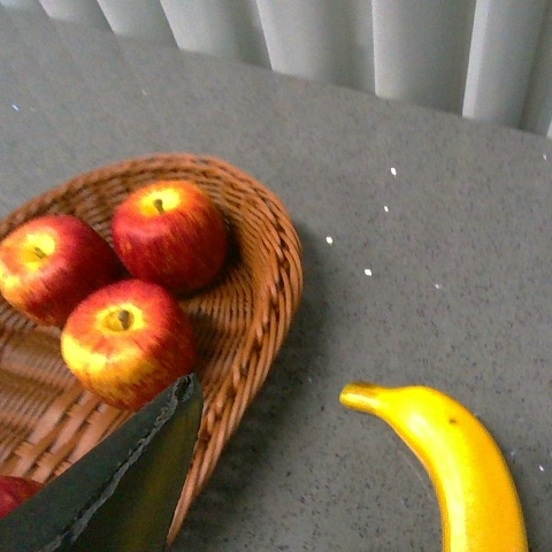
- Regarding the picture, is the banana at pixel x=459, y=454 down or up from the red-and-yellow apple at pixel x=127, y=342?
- down
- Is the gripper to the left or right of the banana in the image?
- left
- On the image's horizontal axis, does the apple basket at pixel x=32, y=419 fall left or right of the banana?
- left
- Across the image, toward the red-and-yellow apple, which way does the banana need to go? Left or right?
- left
